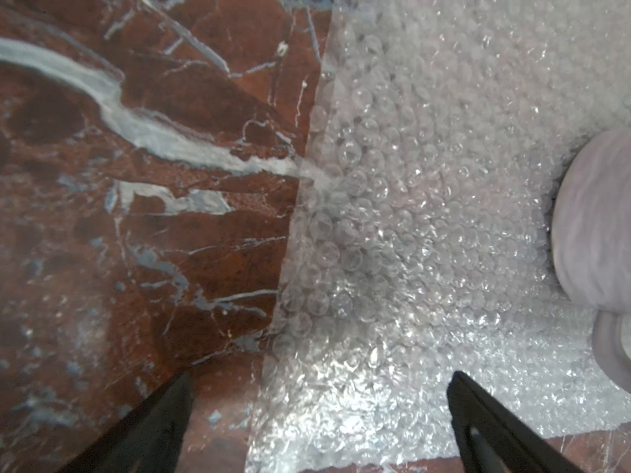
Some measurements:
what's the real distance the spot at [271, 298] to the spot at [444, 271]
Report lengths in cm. Around 8.6 cm
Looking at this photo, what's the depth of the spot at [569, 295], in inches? Around 6.4 in
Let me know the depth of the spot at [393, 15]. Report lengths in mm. Around 106 mm
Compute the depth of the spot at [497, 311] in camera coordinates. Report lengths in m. Around 0.149 m
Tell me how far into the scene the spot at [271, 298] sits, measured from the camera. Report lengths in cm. Around 10.4 cm
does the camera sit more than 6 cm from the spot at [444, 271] Yes
